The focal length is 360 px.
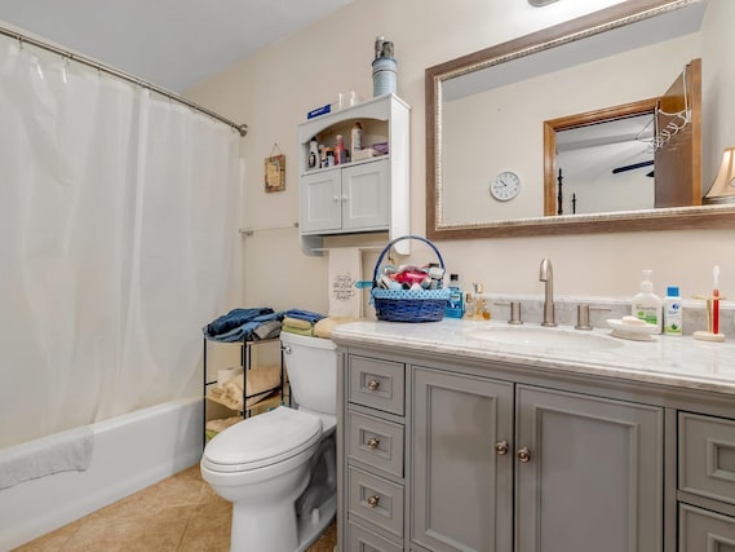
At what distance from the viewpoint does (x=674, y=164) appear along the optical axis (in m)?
1.13

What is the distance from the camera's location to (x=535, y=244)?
1.35m

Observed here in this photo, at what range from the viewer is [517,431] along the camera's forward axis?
2.73ft

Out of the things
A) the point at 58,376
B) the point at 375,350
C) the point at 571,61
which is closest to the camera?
the point at 375,350

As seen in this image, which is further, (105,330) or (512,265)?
(105,330)

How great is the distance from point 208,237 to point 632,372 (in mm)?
2051

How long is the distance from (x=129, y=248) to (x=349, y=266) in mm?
1089

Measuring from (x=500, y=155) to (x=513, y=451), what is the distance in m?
1.07

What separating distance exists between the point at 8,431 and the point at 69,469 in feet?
0.91

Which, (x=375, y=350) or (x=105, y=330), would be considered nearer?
(x=375, y=350)

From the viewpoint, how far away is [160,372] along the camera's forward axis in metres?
1.86

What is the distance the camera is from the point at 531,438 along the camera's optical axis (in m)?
0.81

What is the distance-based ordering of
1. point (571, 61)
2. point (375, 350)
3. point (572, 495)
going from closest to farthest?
1. point (572, 495)
2. point (375, 350)
3. point (571, 61)

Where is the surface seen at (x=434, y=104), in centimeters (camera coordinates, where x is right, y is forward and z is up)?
(29, 156, 75)

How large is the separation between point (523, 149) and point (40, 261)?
1988 millimetres

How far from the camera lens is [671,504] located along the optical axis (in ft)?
2.23

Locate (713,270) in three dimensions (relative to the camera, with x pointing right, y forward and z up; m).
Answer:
(1.01, 1.06, 0.02)

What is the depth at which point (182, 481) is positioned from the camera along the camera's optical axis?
5.82 ft

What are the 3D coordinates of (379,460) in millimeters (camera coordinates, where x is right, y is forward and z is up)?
(33, 1052, -545)

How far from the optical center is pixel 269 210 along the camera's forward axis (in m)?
2.23

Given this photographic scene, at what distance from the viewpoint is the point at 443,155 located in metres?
1.56

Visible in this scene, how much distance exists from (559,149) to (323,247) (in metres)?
1.17
